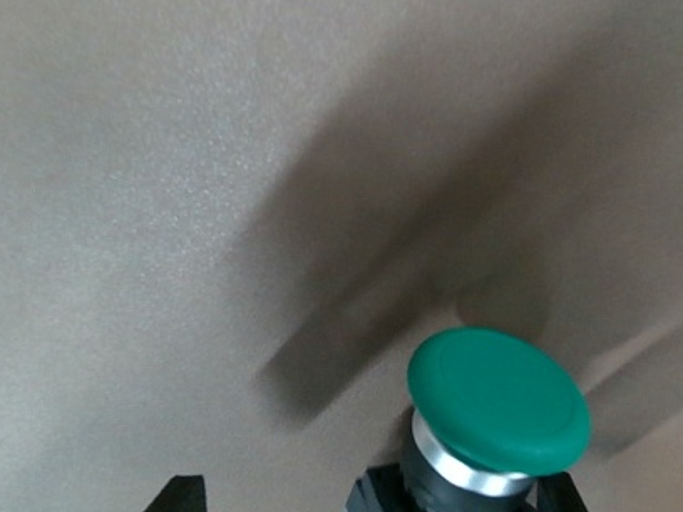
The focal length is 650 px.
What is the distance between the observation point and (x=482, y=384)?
12.4 cm

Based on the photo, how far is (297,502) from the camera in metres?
0.186

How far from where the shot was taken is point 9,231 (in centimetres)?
15.8

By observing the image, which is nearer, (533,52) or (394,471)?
(533,52)

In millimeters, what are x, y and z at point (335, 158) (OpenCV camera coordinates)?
(-1, -20, 131)

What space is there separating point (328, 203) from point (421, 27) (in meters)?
0.041

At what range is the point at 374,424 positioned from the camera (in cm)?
16.5

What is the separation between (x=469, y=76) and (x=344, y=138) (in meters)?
0.027

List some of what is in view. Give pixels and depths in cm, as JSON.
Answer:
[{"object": "green button", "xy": [496, 400], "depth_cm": 12.2}]

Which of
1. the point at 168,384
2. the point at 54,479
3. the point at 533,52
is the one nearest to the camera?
the point at 533,52

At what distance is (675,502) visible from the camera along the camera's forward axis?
158 millimetres

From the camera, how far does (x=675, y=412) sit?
0.474 feet

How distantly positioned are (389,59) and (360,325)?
0.061 meters

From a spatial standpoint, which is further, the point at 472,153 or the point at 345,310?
the point at 345,310

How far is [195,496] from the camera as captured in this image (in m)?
0.151

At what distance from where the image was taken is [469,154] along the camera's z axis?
125 mm

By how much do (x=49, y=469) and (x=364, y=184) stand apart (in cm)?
13.6

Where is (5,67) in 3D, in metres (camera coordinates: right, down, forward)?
(-0.067, -0.038, 0.137)
